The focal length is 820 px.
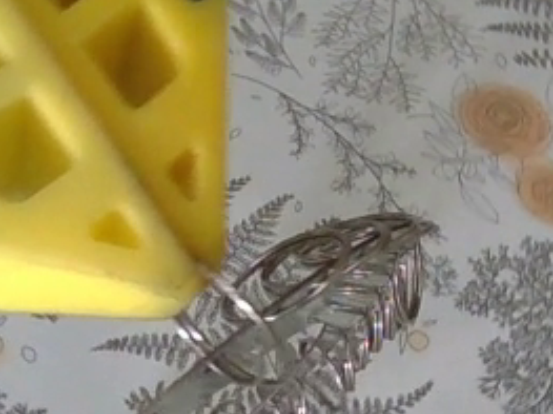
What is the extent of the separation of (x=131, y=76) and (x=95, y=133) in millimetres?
16

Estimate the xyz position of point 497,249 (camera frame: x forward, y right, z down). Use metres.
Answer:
(0.309, 0.082, 0.016)

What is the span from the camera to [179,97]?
0.328 ft

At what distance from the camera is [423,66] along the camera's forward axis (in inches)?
14.43

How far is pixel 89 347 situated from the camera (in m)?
0.268

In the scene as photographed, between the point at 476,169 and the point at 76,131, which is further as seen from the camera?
the point at 476,169

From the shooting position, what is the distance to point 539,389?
0.902 ft

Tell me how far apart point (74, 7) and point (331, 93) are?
262 millimetres

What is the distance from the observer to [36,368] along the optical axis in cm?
26.1

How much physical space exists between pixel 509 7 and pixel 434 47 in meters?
0.050

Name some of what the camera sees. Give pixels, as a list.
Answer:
- flat grey metal keyring [274,322]

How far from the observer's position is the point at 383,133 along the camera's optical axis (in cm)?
33.9

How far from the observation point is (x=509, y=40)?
382mm

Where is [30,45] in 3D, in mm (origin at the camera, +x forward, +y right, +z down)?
(89, -27, -17)

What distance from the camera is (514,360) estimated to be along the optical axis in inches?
11.06

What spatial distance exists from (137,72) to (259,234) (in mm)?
200
